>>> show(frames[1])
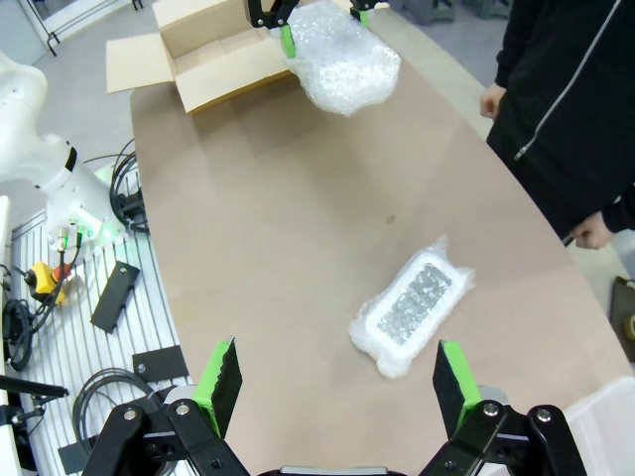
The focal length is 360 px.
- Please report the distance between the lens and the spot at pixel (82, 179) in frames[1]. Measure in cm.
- About 64.0 cm from the camera.
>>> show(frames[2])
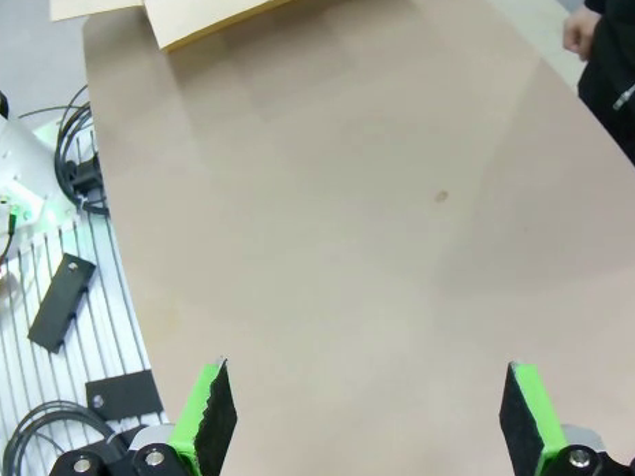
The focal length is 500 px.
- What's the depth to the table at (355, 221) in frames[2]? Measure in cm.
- I'd say 52.5 cm.
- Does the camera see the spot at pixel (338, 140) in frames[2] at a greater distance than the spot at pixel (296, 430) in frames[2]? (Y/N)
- Y
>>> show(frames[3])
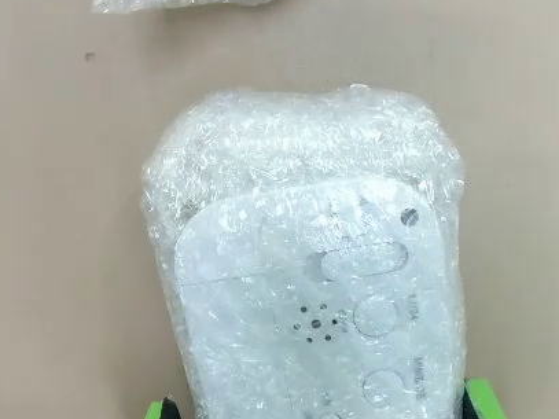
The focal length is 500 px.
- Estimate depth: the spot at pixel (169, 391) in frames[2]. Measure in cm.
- It's roughly 47.3 cm from the lens.
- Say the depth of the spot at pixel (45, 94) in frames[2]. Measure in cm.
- It's about 194.3 cm away.
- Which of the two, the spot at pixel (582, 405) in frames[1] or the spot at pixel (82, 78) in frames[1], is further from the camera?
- The farther one is the spot at pixel (82, 78) in frames[1].
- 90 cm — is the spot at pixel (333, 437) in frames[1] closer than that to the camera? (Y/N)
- Y
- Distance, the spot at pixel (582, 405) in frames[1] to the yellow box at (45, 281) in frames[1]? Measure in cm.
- 96.3 cm
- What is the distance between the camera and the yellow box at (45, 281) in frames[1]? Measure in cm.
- The yellow box at (45, 281) in frames[1] sits about 61.5 cm away.
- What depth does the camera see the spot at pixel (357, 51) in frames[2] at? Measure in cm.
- It's 63.2 cm away.
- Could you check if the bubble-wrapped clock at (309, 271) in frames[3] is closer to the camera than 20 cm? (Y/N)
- Y
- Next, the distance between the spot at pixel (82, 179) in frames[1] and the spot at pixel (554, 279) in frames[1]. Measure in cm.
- approx 90.5 cm
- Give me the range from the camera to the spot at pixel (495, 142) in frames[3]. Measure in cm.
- Around 16.4 cm.
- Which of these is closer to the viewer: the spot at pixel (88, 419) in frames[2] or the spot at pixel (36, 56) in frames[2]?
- The spot at pixel (88, 419) in frames[2] is closer to the camera.
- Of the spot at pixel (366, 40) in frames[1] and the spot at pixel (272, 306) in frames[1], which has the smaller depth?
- The spot at pixel (366, 40) in frames[1], I think.
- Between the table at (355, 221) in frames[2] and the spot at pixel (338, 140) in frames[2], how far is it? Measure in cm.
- It's about 11.0 cm.
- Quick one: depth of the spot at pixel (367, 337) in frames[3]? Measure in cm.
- That's 11.3 cm.
